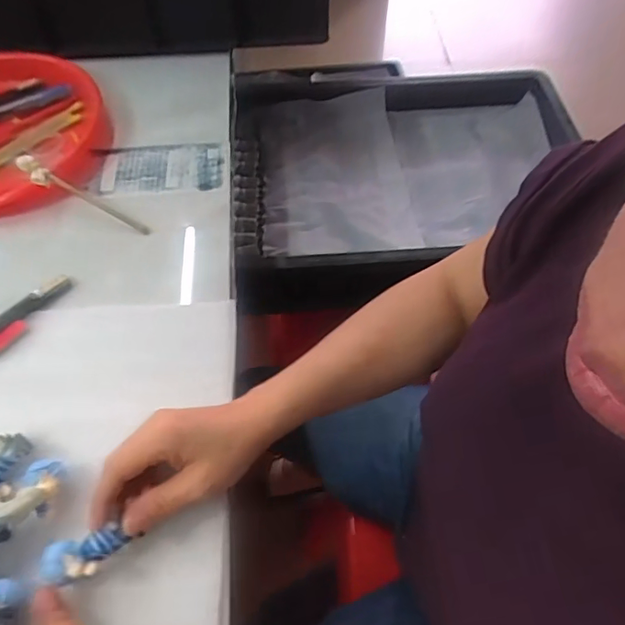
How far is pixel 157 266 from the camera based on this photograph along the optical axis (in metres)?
0.51

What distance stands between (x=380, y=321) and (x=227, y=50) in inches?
20.11

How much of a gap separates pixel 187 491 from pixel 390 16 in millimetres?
2163

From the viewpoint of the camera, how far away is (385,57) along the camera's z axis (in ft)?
6.88

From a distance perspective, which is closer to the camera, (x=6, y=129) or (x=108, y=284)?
(x=108, y=284)

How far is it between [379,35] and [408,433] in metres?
2.48

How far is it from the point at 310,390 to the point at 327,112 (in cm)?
70.6

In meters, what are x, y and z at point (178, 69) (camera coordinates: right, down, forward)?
(-0.186, -0.338, 0.734)

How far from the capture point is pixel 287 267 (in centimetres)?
69.9

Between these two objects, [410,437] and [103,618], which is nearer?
[103,618]

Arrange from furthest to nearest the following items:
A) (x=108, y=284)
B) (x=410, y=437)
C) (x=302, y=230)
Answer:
(x=302, y=230) > (x=410, y=437) > (x=108, y=284)

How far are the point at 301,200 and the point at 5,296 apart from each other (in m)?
0.49

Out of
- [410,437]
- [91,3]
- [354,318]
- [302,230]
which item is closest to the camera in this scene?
[354,318]

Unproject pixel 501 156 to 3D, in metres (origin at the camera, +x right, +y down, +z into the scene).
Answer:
(0.337, -0.278, 0.940)

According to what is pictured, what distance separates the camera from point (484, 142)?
37.64 inches

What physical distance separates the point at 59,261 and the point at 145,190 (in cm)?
12.1

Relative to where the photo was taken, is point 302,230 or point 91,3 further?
point 302,230

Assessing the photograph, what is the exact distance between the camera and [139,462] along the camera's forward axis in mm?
338

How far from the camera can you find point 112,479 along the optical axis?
1.098 ft

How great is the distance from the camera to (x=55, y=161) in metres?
0.58

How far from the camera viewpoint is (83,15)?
26.86 inches

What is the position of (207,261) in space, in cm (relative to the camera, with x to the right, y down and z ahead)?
(-10.2, -5.0, 51.1)

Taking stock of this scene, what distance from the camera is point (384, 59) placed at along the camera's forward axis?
2109 mm
